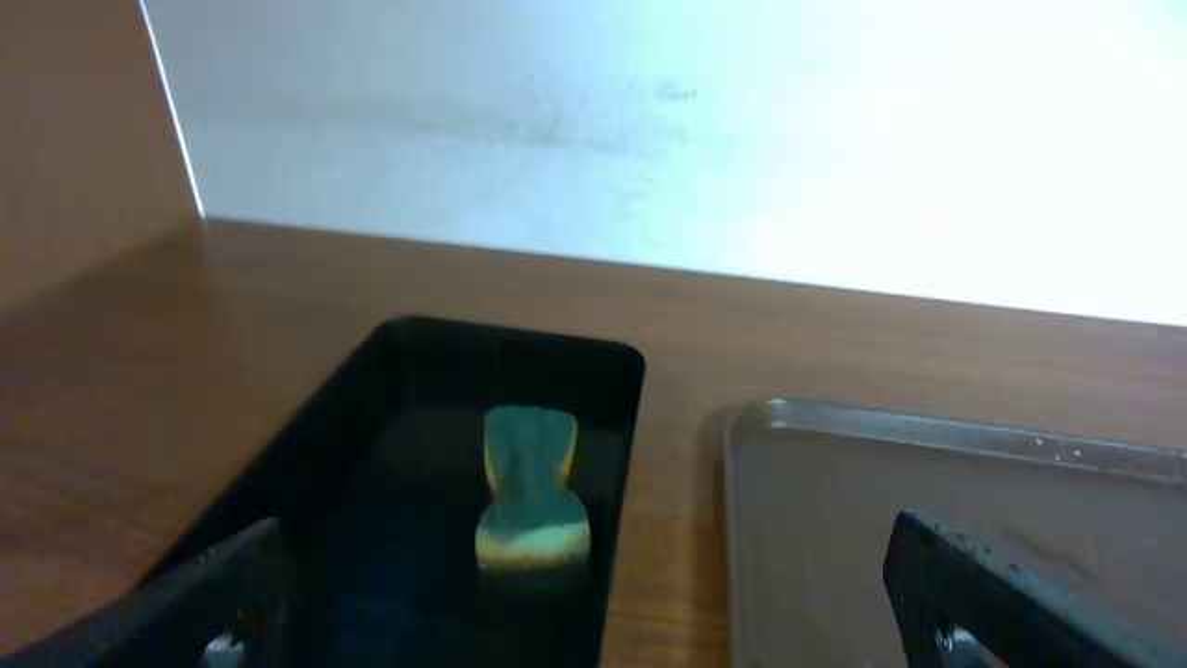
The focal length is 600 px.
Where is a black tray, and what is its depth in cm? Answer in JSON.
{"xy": [368, 481], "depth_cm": 35.4}
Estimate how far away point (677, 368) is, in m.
0.468
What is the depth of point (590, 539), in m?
0.303
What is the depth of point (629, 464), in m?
0.361
